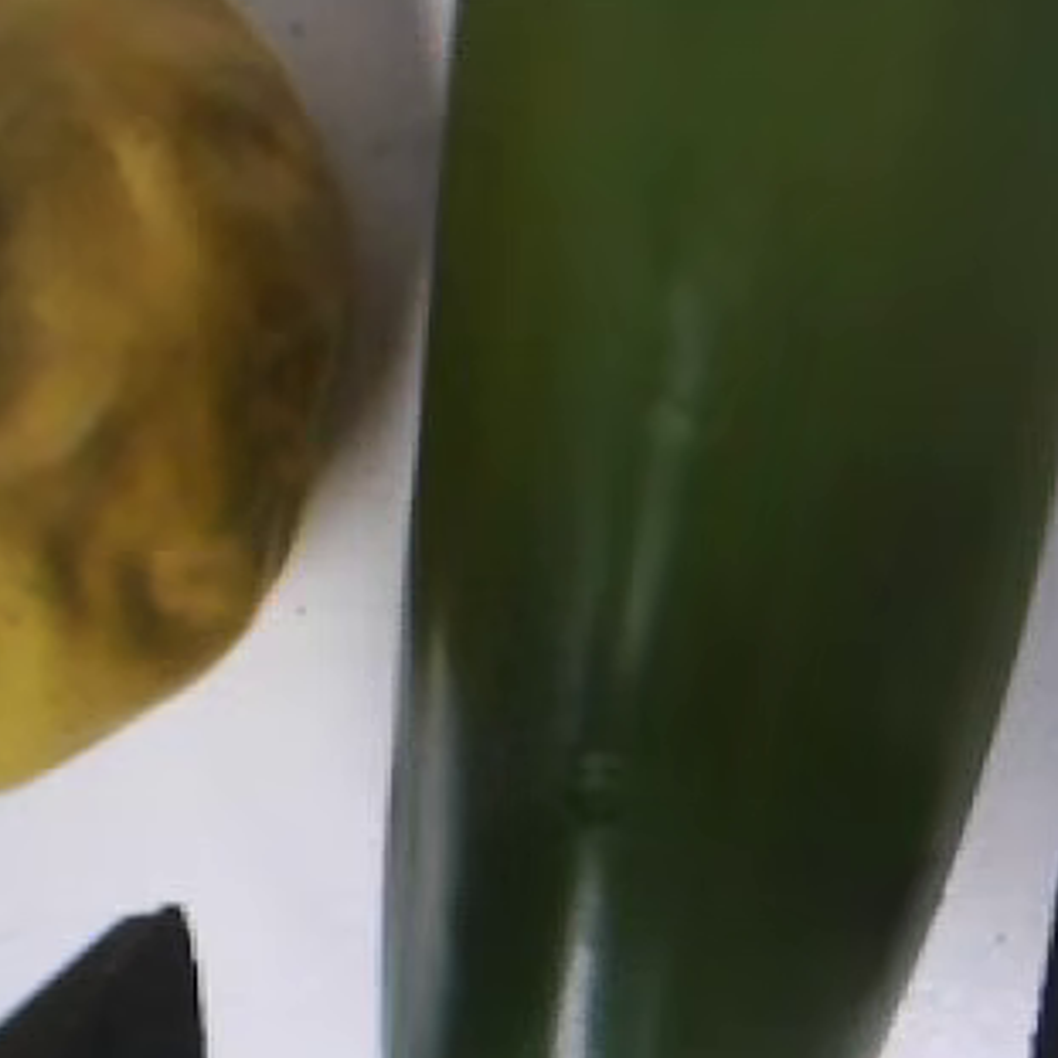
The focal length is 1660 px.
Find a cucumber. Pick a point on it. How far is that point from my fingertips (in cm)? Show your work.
Where the fingertips would meet: pixel (624, 1003), depth ≈ 12.1 cm
Cucumber: pixel (780, 154), depth ≈ 10.1 cm
Forward = object depth - fingertip depth = 10.1 - 12.1 = -2.0 cm
Right of the fingertips ≈ 1.0 cm
Down from the fingertips ≈ -5.6 cm
Distance = sqrt(forward^2 + right^2 + down^2) = sqrt((-2.0)^2 + 1.0^2 + (-5.6)^2) = 6.0 cm
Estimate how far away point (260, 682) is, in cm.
16.3
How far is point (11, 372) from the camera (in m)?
0.106
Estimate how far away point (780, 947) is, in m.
0.115
